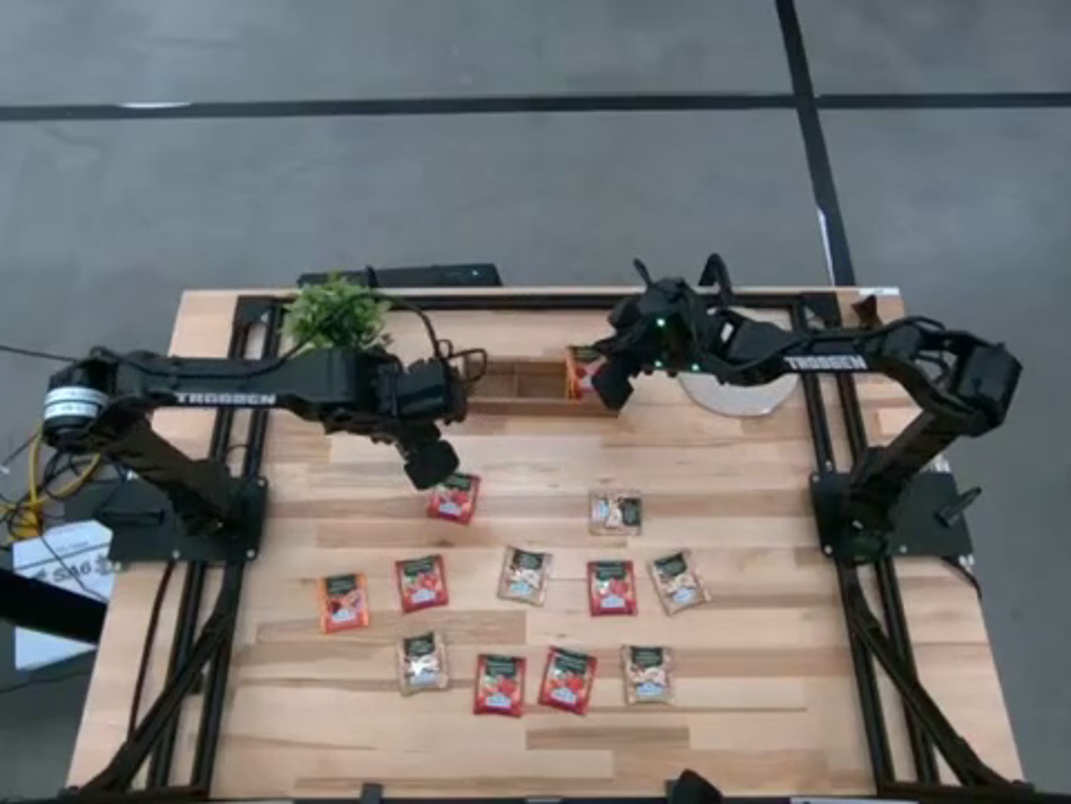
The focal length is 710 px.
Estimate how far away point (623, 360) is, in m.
0.969
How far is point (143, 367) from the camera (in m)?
0.655
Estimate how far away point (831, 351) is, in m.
0.750
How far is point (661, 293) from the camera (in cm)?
86.5
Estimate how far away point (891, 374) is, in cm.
71.6
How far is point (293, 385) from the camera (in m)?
0.694
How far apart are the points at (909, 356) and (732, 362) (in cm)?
19.6
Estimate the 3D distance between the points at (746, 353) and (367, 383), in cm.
43.0
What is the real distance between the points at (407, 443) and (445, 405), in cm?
15.1
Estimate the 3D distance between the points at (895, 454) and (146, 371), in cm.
80.5
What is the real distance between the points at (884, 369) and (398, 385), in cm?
50.0
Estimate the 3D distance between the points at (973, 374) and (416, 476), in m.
0.606
